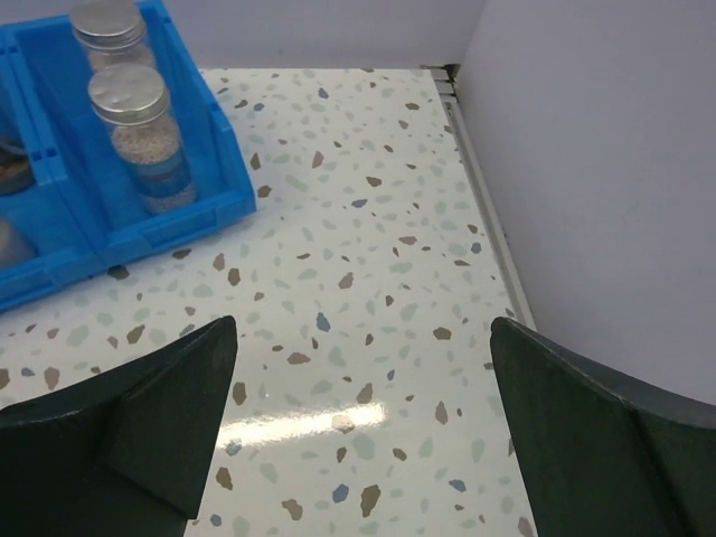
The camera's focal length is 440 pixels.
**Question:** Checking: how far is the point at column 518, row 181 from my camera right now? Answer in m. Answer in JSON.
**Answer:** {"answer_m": 0.539}

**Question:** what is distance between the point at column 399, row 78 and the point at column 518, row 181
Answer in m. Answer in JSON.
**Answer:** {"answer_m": 0.234}

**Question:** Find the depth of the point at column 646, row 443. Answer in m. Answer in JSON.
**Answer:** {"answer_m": 0.064}

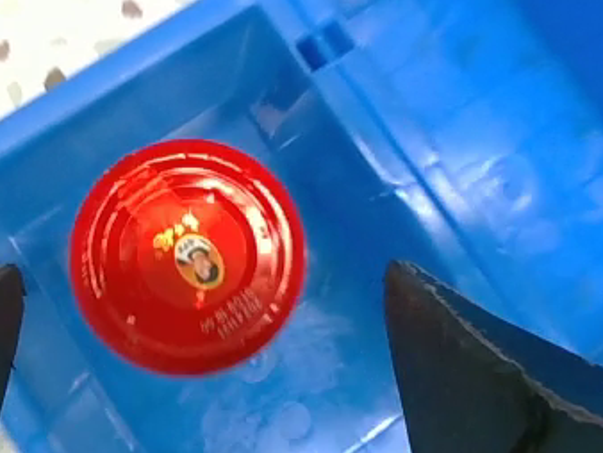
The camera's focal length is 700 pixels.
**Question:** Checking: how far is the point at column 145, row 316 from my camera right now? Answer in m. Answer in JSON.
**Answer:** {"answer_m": 0.190}

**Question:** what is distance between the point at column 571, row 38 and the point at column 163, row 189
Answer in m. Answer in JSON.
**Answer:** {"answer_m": 0.244}

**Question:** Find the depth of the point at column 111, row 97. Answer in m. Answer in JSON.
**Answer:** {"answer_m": 0.223}

